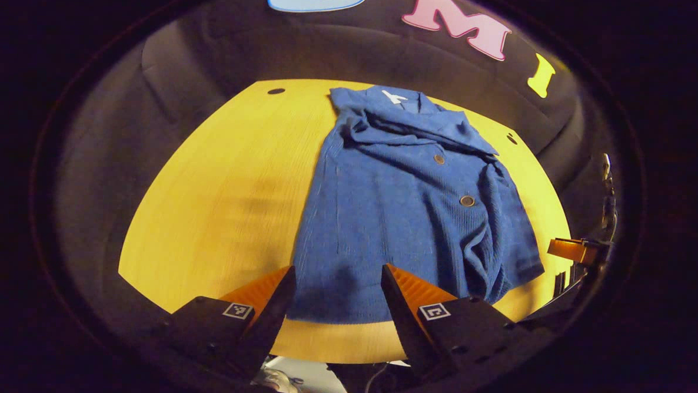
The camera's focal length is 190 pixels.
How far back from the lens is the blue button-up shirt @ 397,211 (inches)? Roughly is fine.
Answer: Roughly 10 inches.
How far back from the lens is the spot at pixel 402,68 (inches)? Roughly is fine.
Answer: Roughly 18 inches.
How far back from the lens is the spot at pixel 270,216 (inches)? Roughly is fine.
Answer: Roughly 9 inches.
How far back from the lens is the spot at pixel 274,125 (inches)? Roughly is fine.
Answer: Roughly 13 inches.
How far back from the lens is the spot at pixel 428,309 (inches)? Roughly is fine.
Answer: Roughly 3 inches.
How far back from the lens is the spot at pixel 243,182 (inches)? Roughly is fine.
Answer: Roughly 10 inches.
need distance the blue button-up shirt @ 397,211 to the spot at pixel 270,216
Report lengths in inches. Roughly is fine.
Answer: Roughly 6 inches.
